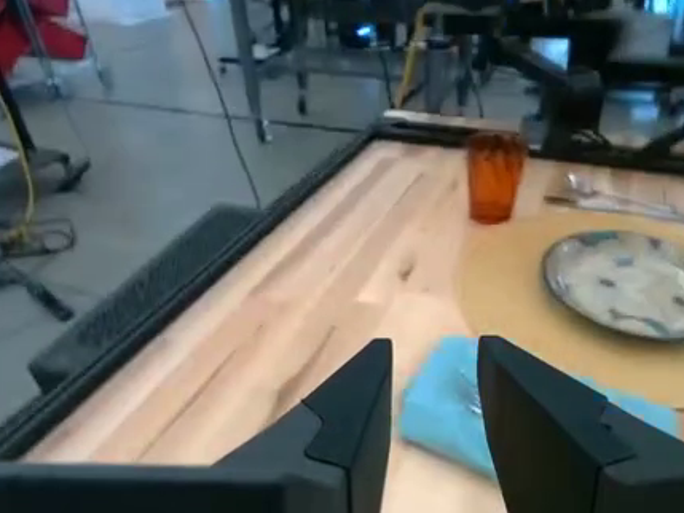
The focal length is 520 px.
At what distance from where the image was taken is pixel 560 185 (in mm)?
837

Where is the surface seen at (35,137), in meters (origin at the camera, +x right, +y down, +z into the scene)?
(-1.873, -0.728, 3.386)

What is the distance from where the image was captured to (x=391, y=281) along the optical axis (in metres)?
0.652

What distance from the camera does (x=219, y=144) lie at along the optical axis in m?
3.211

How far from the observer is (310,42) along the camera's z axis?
3.243 meters

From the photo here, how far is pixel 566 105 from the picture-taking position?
0.883 m

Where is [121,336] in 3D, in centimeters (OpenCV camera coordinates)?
(-23.7, 8.8, 58.3)

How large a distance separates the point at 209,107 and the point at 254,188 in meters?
1.361

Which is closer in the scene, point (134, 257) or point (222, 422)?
point (222, 422)

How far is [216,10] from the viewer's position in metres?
5.132

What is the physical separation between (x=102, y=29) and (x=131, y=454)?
6109mm

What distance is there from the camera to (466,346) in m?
0.525

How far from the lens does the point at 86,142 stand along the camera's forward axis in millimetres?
3297

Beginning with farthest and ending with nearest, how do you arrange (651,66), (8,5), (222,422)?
1. (8,5)
2. (651,66)
3. (222,422)

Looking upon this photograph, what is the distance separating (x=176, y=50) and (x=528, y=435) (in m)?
5.422

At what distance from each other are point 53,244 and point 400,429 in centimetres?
229.6

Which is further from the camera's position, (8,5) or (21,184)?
(8,5)

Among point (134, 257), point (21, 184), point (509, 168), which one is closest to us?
point (509, 168)

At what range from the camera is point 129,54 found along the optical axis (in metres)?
4.900

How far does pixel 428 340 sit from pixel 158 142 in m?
3.054

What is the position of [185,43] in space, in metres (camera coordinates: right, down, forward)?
(-1.462, -2.013, 5.108)

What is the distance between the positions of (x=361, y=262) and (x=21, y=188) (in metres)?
2.693

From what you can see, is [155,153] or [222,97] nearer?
[155,153]
